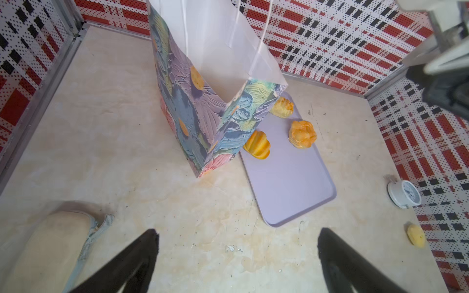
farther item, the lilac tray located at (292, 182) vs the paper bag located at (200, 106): The lilac tray
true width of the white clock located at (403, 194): 99 mm
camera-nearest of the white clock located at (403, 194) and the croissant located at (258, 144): The croissant
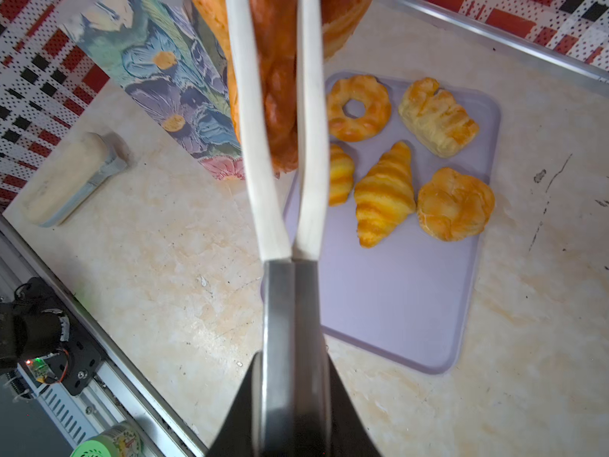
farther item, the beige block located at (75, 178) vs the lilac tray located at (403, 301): The beige block
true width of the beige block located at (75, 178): 87 mm
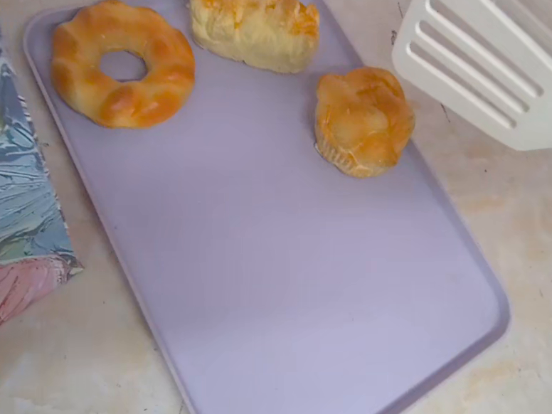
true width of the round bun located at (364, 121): 79 mm
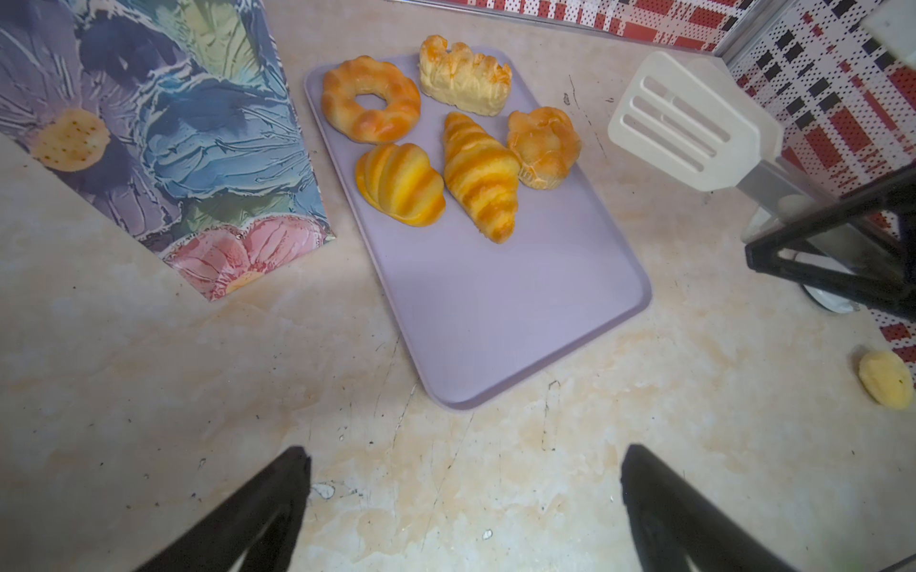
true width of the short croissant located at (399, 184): 67 mm
